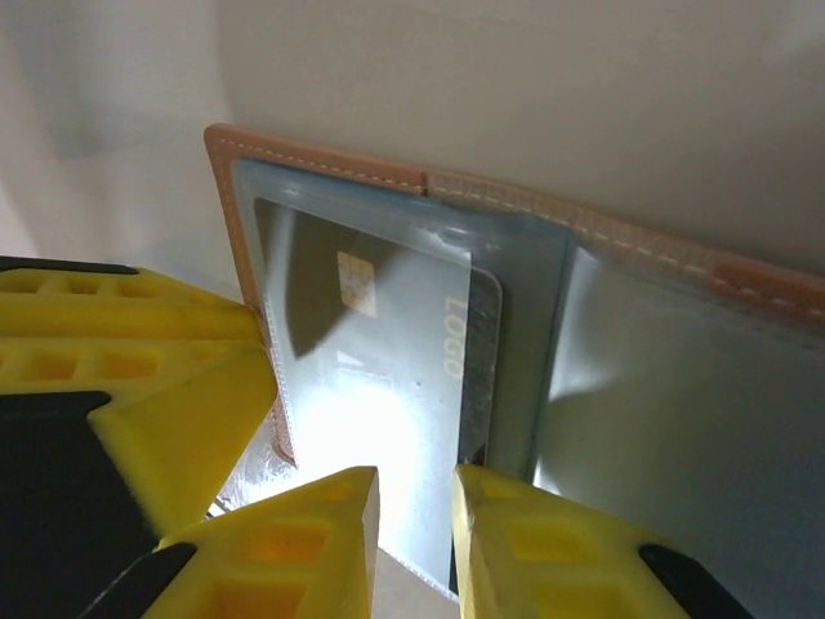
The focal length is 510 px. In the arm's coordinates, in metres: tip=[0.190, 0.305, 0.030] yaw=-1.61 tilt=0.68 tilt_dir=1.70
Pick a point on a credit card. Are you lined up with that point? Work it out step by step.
Credit card: pixel (375, 374)
Going straight down, the gripper lands at: (450, 455)
Error right in the picture ≈ -0.019 m
Error up in the picture ≈ 0.011 m
Picture right, in the arm's axes = (cos(yaw), sin(yaw)) = (cos(-1.61), sin(-1.61)) = (-0.039, -0.999)
Picture up, in the arm's axes = (-sin(yaw), cos(yaw)) = (0.999, -0.039)
Move = error right × picture right + error up × picture up = -0.019 × (-0.039, -0.999) + 0.011 × (0.999, -0.039) = (0.012, 0.019) m
Target = tip + move = (0.190, 0.305) + (0.012, 0.019) = (0.202, 0.324) m
Length of the move = √(0.012² + 0.019²) = 0.022 m
Lined up (within 0.02 m)? 0.022 ≥ 0.02, so no
